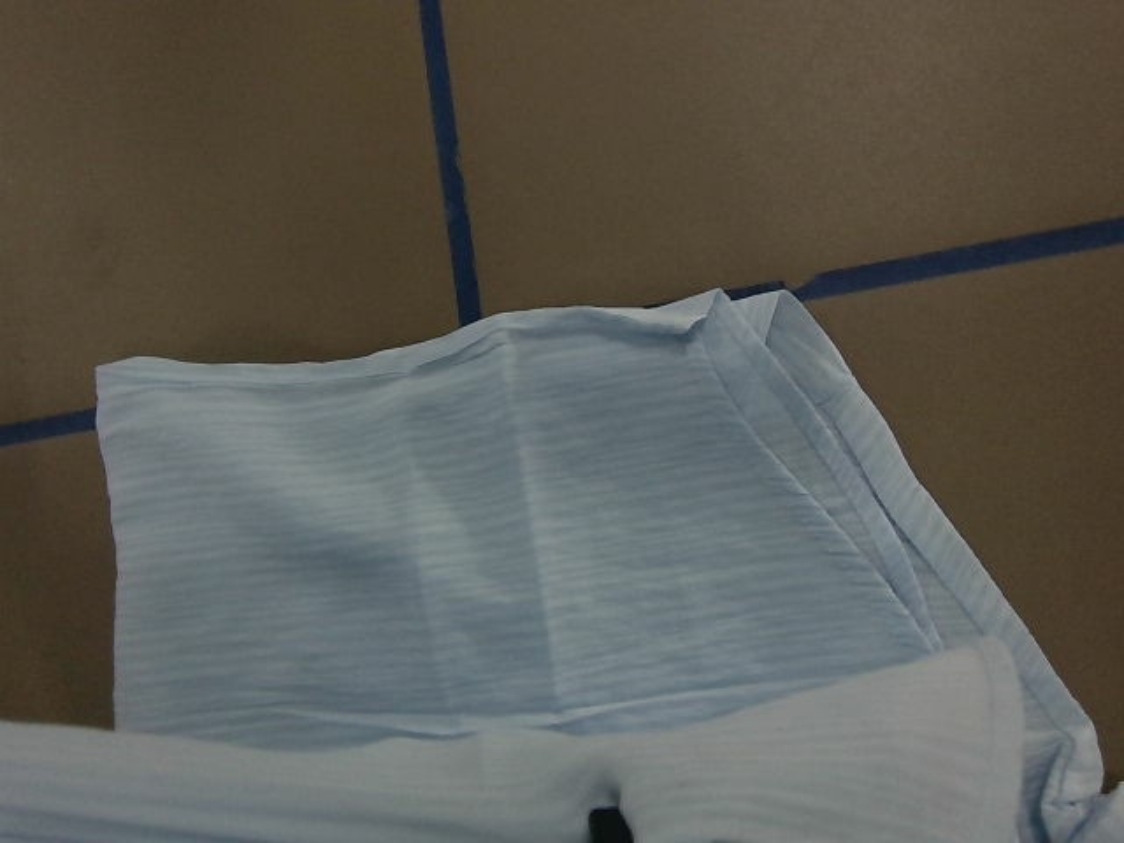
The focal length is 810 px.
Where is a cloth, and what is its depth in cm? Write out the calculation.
Location: (571, 518)
Edge pixels: (108, 470), (985, 576)
Apparent size = sqrt((985 - 108)**2 + (576 - 470)**2) = 883 px
Real size ~ 34.4 cm
Depth = focal length * real size / apparent size = 810 * 34.4 / 883 = 31.6 cm
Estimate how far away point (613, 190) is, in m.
0.33
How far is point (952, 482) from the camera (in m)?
0.29
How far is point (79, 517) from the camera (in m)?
0.35
